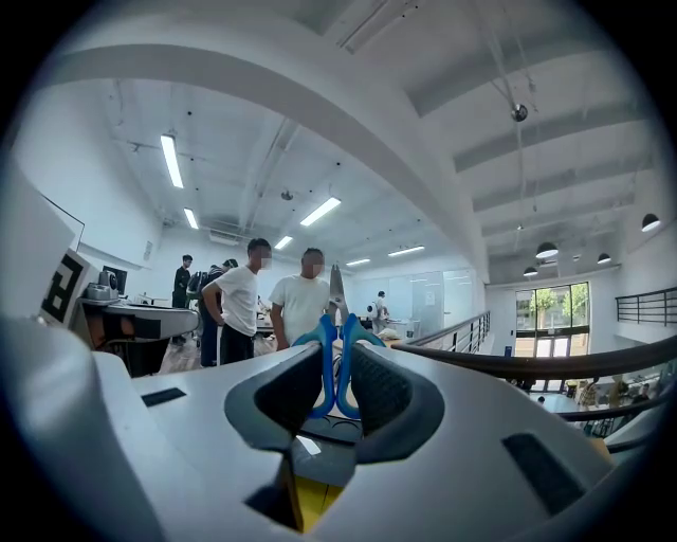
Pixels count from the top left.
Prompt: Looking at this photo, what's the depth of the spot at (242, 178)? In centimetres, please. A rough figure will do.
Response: 275 centimetres

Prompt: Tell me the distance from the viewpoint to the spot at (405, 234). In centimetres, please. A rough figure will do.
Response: 511 centimetres

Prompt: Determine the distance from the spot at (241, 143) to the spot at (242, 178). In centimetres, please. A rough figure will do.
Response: 91 centimetres

